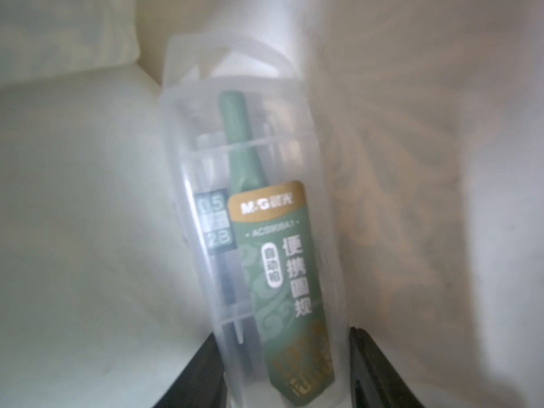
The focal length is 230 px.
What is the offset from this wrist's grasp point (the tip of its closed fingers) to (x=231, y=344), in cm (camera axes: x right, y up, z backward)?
(-2.0, 0.9, 1.8)

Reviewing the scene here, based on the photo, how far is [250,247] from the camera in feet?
0.243

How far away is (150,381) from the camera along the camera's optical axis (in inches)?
3.73

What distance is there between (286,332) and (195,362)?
0.098 ft

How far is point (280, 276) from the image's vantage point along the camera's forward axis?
2.92 inches

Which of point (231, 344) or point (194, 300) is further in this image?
point (194, 300)

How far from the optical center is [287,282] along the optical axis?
74 millimetres

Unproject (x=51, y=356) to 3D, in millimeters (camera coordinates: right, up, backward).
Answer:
(-83, -54, -90)

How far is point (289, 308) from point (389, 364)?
3.5 centimetres

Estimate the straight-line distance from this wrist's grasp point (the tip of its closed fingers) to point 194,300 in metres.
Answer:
0.043

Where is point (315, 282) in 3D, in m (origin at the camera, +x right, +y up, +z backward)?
(0.015, -0.025, -0.077)

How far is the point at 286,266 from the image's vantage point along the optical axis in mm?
74

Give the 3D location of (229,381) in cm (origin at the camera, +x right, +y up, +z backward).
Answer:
(-1.4, -5.6, -7.7)

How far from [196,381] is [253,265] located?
0.034 meters

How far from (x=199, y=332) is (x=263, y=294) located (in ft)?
0.153

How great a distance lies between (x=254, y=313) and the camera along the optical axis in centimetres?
7.4

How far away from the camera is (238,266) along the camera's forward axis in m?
0.075

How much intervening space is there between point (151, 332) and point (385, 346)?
11.4 centimetres

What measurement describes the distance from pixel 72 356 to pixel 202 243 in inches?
2.78

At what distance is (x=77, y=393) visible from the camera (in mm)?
90

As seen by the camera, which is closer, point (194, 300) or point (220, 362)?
point (220, 362)

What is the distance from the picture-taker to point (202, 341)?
101 millimetres
